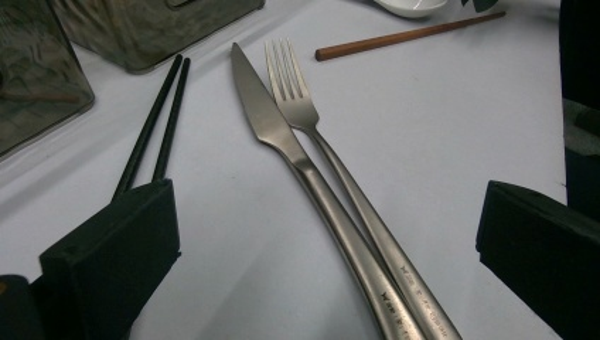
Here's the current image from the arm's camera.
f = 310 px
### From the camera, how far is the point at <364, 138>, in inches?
Estimated at 7.5 in.

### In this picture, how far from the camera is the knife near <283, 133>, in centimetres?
The camera is 17.6 cm from the knife near <283, 133>.

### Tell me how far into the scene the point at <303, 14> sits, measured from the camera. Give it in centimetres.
It's 28.4 cm away.

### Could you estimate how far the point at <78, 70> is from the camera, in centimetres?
The depth is 16.3 cm.

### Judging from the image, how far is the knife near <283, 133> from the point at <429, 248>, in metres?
I get 0.097 m.

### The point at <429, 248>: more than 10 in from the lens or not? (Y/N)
N

